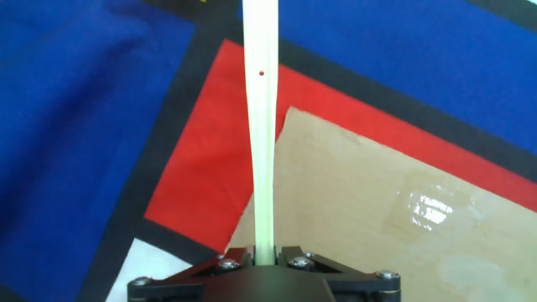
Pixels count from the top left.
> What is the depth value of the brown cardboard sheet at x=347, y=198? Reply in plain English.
The depth is 0.297 m.
